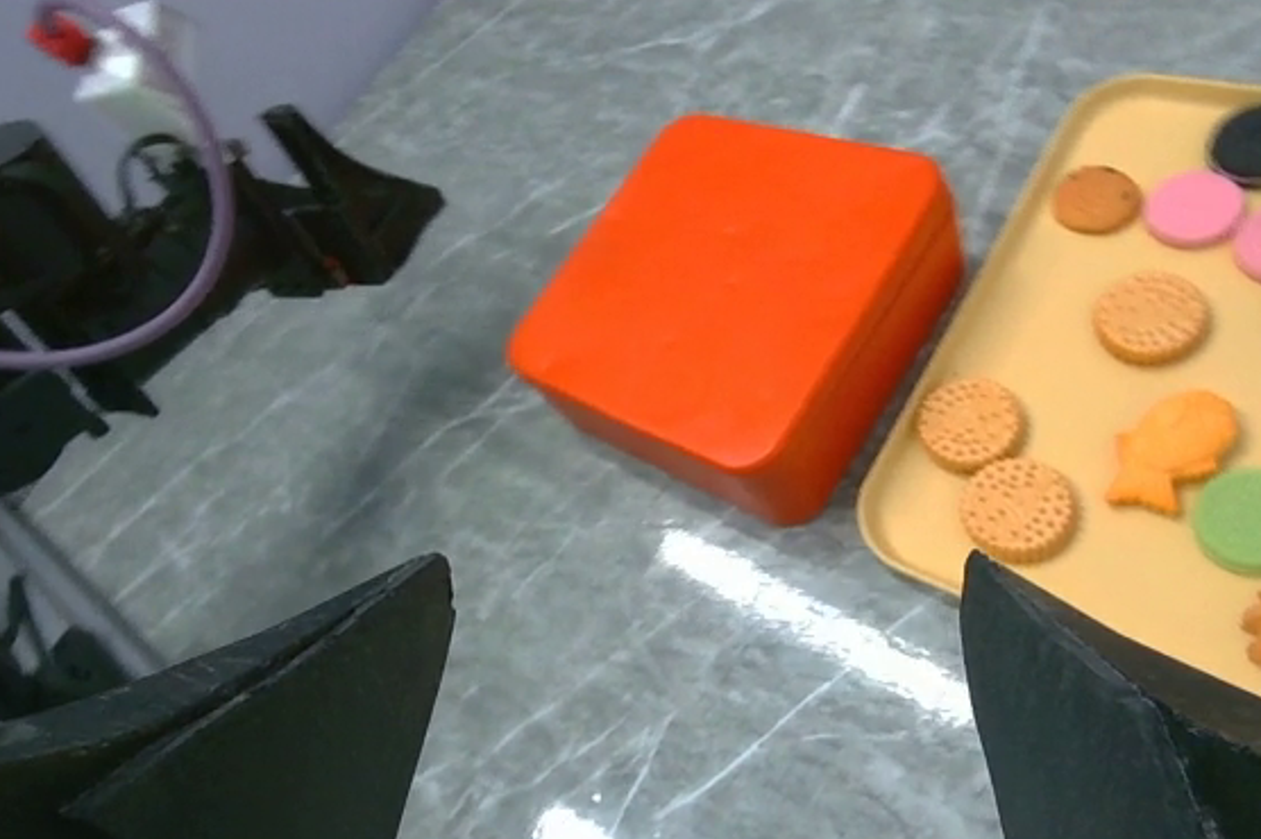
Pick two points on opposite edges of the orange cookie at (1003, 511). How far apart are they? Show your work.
True size ≈ 4.9 cm
Edge pixels: (960, 511), (1076, 511)
Size in pixels = 1076 - 960 = 116 px
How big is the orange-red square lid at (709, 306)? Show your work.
True size ≈ 18.2 cm
Edge pixels: (624, 425), (830, 138)
Size in pixels = sqrt((830 - 624)^2 + (425 - 138)^2) = 353 px
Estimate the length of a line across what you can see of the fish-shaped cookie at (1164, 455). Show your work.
True size ≈ 6.3 cm
Edge pixels: (1121, 505), (1219, 395)
Size in pixels = sqrt((1219 - 1121)^2 + (505 - 395)^2) = 147 px
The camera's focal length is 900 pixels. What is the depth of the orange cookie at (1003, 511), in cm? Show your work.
Depth = focal length * true size / size in pixels = 900 * 4.9 / 116 = 38.0 cm
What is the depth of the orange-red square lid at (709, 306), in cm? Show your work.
Depth = focal length * true size / size in pixels = 900 * 18.2 / 353 = 46.4 cm
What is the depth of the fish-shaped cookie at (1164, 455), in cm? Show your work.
Depth = focal length * true size / size in pixels = 900 * 6.3 / 147 = 38.6 cm
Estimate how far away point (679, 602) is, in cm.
44.6
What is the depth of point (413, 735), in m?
0.13
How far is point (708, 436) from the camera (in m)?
0.40
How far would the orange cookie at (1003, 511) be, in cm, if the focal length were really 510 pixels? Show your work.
Depth = focal length * true size / size in pixels = 510 * 4.9 / 116 = 21.5 cm
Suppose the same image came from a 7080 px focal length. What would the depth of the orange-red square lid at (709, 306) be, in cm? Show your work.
Depth = focal length * true size / size in pixels = 7080 * 18.2 / 353 = 365.0 cm
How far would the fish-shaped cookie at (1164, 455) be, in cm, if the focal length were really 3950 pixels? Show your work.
Depth = focal length * true size / size in pixels = 3950 * 6.3 / 147 = 169.3 cm
